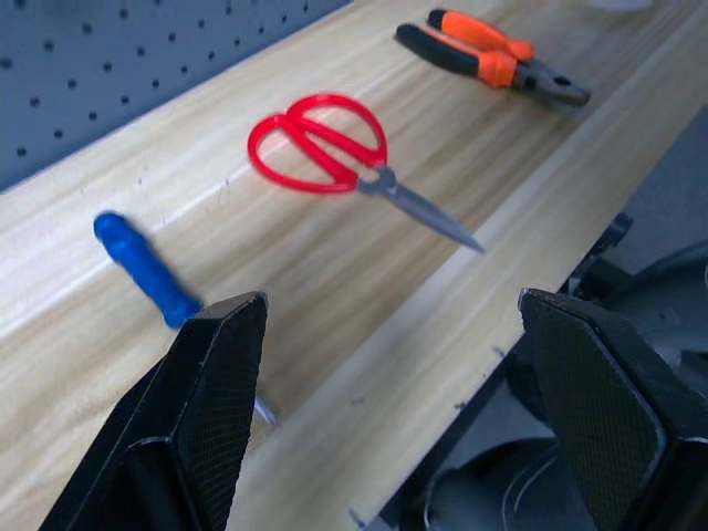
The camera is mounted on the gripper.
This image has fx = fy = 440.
How far away does the screwdriver at <149, 278> sit from the point where this was shot? 22.5 cm
Where along the depth axis is the spot at pixel <321, 471>, counting from the camera? 18.7 cm
Say how far the spot at pixel <613, 115> is from the screwdriver at <149, 278>. 31.4 cm
Quick one: depth of the spot at pixel <284, 129>? 29.5 cm
I need to know: is the spot at pixel <519, 124> over 20 cm from the camera? (yes/no) Yes
Depth of the spot at pixel <613, 115> from the viewer? 29.5 cm
Camera distance of the spot at pixel <289, 279>? 23.6 cm
Range to the spot at pixel <424, 159>? 28.1 cm
